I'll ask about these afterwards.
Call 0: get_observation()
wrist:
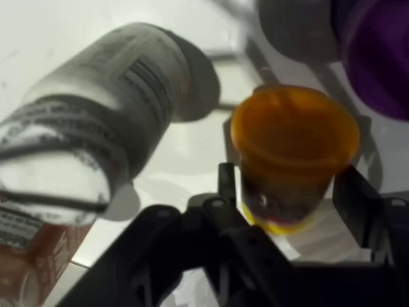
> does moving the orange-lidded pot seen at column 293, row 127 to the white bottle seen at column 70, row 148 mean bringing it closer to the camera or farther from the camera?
closer
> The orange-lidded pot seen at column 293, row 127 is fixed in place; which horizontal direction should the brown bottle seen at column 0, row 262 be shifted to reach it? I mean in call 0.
right
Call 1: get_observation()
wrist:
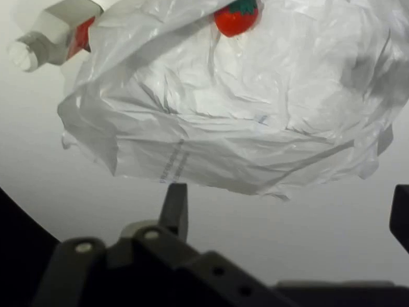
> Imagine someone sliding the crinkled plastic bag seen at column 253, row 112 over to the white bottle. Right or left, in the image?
left
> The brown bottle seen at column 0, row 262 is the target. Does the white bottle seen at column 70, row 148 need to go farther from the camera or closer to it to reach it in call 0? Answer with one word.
farther
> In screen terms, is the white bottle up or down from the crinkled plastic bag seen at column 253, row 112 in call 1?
up
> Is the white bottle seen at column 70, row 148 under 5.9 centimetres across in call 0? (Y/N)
Y
